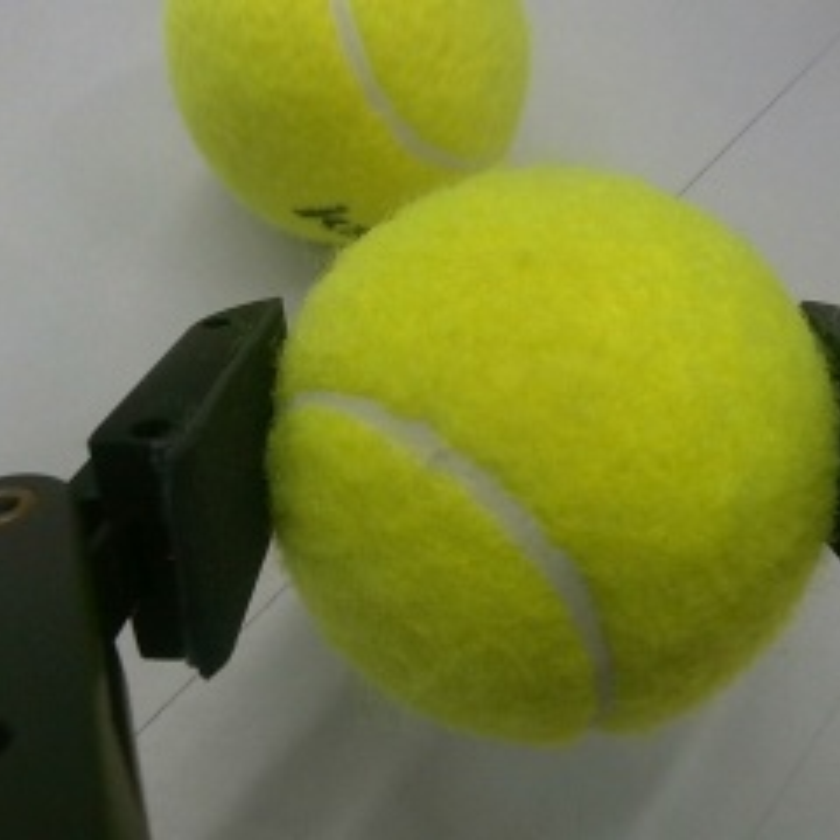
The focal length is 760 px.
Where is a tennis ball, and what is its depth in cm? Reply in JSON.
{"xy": [554, 442], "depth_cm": 7.5}
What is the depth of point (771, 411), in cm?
8.1
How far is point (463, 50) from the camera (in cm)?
12.3
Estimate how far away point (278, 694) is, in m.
0.134
